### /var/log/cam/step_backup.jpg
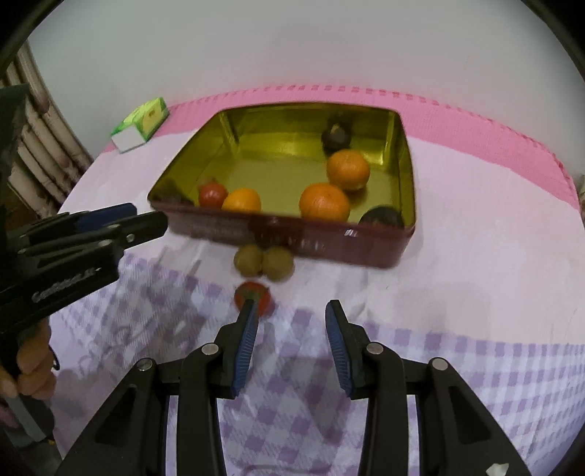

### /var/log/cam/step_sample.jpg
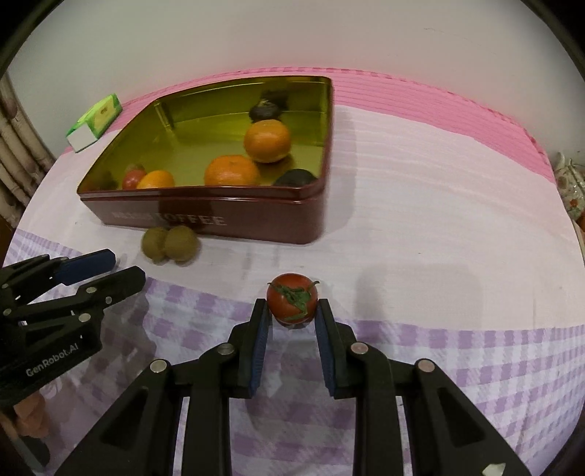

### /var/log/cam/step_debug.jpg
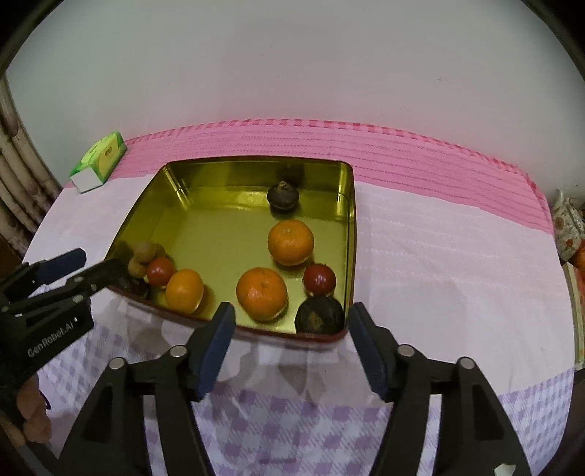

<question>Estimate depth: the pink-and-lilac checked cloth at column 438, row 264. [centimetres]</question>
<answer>Around 20.1cm.</answer>
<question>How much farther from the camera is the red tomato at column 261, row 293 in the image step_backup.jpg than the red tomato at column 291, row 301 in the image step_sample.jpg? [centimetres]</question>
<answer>4.8cm.</answer>
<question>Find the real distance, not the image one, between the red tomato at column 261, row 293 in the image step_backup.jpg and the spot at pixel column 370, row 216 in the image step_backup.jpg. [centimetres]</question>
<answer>Around 9.9cm.</answer>
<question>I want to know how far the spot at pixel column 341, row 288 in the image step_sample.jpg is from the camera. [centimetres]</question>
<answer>Around 13.4cm.</answer>
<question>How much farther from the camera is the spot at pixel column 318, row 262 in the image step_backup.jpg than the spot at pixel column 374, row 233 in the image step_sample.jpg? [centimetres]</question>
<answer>3.0cm.</answer>
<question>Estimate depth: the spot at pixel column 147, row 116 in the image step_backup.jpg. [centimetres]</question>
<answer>Around 36.7cm.</answer>
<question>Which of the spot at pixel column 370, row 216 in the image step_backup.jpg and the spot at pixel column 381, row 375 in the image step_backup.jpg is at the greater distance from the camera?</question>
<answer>The spot at pixel column 370, row 216 in the image step_backup.jpg.</answer>
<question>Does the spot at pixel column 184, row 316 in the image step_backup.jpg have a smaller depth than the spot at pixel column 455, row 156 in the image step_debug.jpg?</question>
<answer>Yes.</answer>
